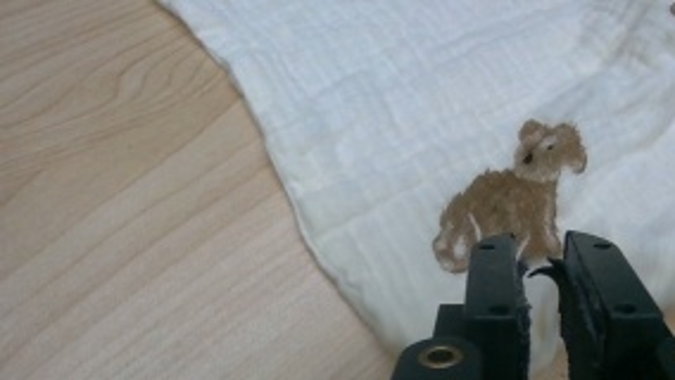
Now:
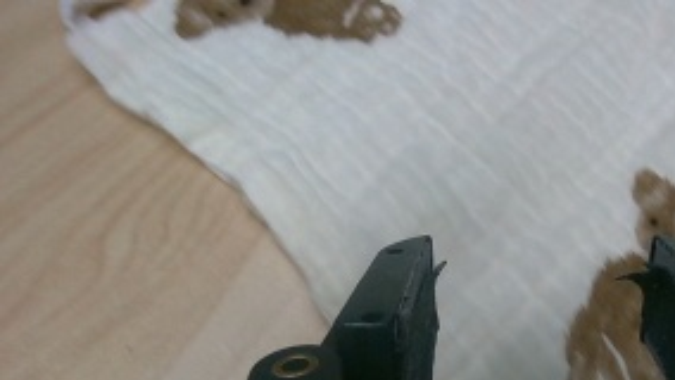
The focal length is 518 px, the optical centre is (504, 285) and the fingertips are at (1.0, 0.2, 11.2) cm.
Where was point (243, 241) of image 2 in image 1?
[225, 98]
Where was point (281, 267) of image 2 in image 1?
[247, 121]
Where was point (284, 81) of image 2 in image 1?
[280, 8]
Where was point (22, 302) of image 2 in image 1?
[51, 105]
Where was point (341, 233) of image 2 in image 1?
[296, 111]
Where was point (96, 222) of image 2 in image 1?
[116, 64]
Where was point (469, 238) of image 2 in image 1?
[390, 134]
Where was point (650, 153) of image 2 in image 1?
[539, 112]
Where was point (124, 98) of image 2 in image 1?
out of view
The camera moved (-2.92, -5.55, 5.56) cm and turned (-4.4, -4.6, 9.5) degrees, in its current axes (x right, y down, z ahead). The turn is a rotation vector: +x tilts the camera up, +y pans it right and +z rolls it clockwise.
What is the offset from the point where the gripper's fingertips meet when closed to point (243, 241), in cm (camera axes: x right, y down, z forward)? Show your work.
Match in image 1: (225, 98)
Lens distortion: small
Corrected for the turn = (225, 98) rotated by (4.4, 4.6, -9.5) degrees = (240, 106)
Disparity in y = 106 - 241 = -135 px
Pixels from centre = 106 - 285 = -179 px
Depth = (focal length * move down - pixels from centre * move ahead) / disparity = (518 * (-5.55) - (-179) * 5.56) / (-135) = (-2874.9 - (-995.24)) / (-135) = -1879.66 / (-135) = 13.9 cm
Right of the camera = (x - centre x) * depth / focal length = (243 - 504) * 13.9 / 518 = -7.0 cm
Down from the camera = (y - centre y) * depth / focal length = (241 - 285) * 13.9 / 518 = -1.2 cm
Offset = (right, down, depth) - fingertips = (-7.0, -1.2, 13.9) - (1.0, 0.2, 11.2) = (-8.0, -1.4, 2.7) cm
Is that point where the fingertips would close? no
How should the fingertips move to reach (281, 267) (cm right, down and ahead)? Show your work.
Match in image 1: (247, 121)
Lens distortion: small
Corrected for the turn = (247, 121) rotated by (4.4, 4.6, -9.5) degrees = (265, 125)
Disparity in y = 125 - 267 = -142 px
Pixels from centre = 125 - 285 = -160 px
Depth = (focal length * move down - pixels from centre * move ahead) / disparity = (518 * (-5.55) - (-160) * 5.56) / (-142) = (-2874.9 - (-889.6)) / (-142) = -1985.3 / (-142) = 14.0 cm
Right of the camera = (x - centre x) * depth / focal length = (281 - 504) * 14.0 / 518 = -6.0 cm
Down from the camera = (y - centre y) * depth / focal length = (267 - 285) * 14.0 / 518 = -0.5 cm
Offset = (right, down, depth) - fingertips = (-6.0, -0.5, 14.0) - (1.0, 0.2, 11.2) = (-7.0, -0.7, 2.8) cm
Is that point where the fingertips would close? no
